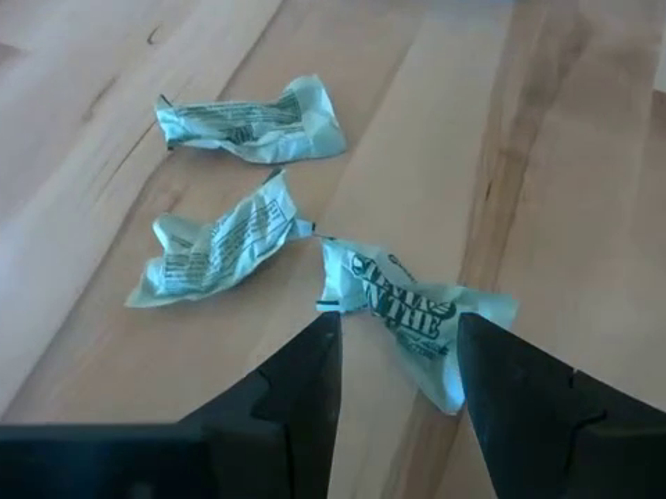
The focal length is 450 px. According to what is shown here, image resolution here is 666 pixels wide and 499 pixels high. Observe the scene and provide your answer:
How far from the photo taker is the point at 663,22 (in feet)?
0.545

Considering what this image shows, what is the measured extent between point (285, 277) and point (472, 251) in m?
0.055

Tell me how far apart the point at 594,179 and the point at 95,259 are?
0.154 m

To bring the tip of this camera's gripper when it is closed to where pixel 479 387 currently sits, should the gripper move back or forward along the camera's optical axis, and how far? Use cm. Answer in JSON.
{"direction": "back", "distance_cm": 1.9}

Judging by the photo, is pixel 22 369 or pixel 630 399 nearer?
pixel 630 399

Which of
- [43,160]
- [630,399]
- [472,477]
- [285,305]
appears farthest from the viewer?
[43,160]

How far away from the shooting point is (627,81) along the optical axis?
6.08 inches

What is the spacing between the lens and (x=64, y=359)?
12.2cm

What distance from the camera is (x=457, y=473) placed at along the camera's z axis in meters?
0.104

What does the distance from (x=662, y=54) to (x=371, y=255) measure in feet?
0.465

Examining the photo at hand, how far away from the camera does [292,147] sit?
144 millimetres

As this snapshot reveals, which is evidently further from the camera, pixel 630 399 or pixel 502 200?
pixel 502 200

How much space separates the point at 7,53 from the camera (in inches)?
6.89

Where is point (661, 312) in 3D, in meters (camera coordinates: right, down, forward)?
(0.091, 0.017, 0.117)

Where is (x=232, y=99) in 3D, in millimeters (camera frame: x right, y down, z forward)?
(-35, -53, 159)

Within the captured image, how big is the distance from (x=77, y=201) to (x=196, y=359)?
0.218ft

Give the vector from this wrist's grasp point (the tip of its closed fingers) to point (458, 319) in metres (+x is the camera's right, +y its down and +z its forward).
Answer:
(0.015, -0.002, 0.004)

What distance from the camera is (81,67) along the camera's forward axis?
170 mm

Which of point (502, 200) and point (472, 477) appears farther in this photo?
point (502, 200)

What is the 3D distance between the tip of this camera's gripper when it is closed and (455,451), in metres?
0.031

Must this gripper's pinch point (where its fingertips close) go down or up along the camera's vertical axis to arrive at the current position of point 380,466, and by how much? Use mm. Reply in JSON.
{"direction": "down", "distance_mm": 32}

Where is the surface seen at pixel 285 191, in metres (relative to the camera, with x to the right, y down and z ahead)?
(-0.013, -0.015, 0.122)

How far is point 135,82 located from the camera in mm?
165

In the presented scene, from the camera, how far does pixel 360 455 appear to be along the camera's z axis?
0.107 metres

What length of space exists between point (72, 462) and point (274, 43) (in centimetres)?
16.4

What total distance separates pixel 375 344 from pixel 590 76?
125 mm

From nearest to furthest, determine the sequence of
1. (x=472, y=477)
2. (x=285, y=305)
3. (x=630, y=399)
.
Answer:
1. (x=630, y=399)
2. (x=472, y=477)
3. (x=285, y=305)
